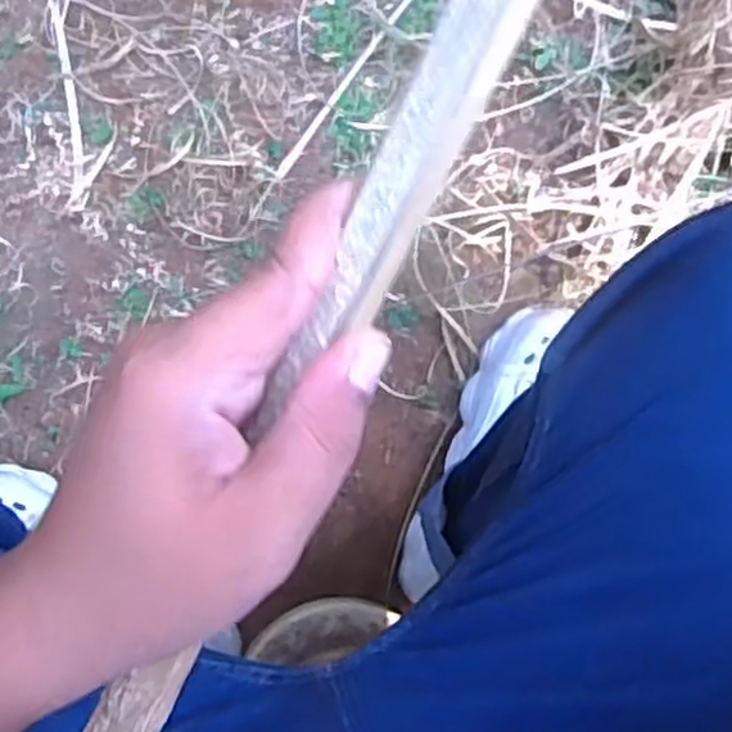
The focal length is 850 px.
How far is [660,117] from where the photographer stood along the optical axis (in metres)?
0.757

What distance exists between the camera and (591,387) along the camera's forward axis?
40.3 cm

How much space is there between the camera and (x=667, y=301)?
0.382m

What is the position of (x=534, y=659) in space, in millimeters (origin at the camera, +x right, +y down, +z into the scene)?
(71, 129, 388)

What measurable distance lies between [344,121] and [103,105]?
214mm

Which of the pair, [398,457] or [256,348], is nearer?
[256,348]

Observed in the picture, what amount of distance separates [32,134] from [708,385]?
0.613 meters

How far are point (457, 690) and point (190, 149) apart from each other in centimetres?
51.2

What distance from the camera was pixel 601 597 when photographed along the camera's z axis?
0.381 metres

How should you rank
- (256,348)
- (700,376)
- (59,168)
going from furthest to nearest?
(59,168) > (700,376) > (256,348)

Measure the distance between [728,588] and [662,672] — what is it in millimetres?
45

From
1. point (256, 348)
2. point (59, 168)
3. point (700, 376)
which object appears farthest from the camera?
point (59, 168)

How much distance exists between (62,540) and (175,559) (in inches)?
1.42

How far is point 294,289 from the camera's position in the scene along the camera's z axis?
0.724 feet

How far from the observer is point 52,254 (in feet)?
2.404

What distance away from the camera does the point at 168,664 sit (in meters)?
0.261

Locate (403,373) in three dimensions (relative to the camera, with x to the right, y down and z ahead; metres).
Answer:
(0.030, 0.007, 0.793)

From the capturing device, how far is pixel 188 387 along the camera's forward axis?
209 millimetres

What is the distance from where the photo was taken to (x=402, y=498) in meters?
0.785

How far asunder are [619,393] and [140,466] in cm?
24.0

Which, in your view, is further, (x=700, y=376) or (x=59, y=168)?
(x=59, y=168)

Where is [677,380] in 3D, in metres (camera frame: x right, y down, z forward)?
(0.121, 0.006, 0.367)
